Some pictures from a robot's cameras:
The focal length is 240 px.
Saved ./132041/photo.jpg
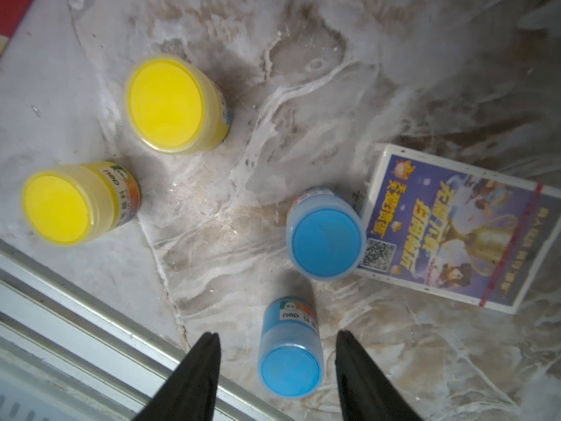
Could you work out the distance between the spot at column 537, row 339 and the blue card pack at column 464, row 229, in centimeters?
Best guess: 10.3 centimetres.
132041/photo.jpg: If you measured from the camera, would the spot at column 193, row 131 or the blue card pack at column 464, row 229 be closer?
The spot at column 193, row 131, by the look of it.
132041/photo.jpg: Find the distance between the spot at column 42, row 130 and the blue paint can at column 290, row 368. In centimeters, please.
Just about 17.3 centimetres.
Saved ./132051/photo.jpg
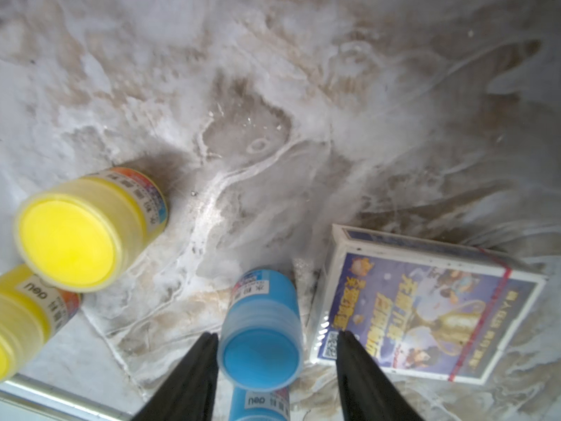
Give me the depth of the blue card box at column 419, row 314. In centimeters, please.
Close to 10.2 centimetres.
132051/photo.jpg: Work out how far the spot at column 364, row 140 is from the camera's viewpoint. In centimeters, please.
It's 9.6 centimetres away.
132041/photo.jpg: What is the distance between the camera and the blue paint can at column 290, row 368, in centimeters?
About 11.6 centimetres.
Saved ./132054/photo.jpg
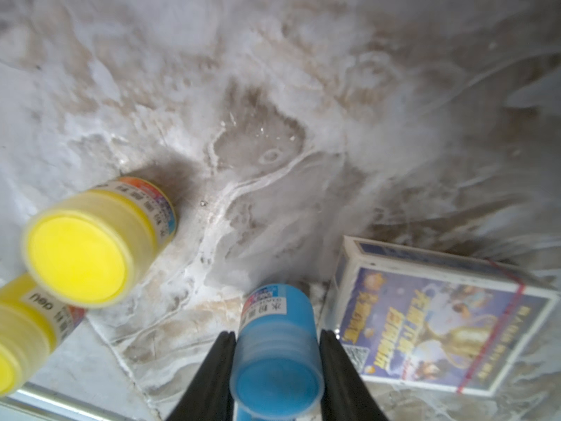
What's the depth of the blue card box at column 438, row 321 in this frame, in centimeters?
About 10.1 centimetres.
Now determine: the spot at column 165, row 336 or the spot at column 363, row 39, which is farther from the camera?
The spot at column 165, row 336, it's more distant.
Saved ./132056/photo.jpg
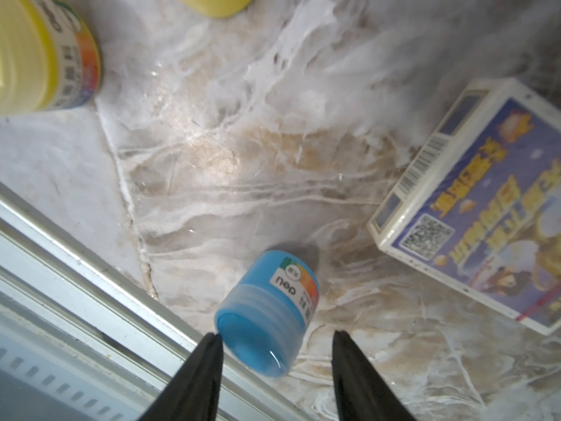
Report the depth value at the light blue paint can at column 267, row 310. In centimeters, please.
Its depth is about 9.1 centimetres.
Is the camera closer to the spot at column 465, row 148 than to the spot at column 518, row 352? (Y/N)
Y.
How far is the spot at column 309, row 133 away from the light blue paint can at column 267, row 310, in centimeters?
Around 6.5 centimetres, point to point.
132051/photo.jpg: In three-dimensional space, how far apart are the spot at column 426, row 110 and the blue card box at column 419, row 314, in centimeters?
approx 7.9 centimetres
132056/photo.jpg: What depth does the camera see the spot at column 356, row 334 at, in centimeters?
Somewhere near 13.5 centimetres.
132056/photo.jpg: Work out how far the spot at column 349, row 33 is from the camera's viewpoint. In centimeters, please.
The depth is 7.7 centimetres.
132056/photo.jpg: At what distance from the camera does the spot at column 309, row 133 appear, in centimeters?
Estimated at 9.0 centimetres.
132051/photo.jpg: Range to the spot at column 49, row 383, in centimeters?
Its depth is about 13.9 centimetres.
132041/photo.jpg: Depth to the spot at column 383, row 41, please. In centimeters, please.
10.9 centimetres or so.
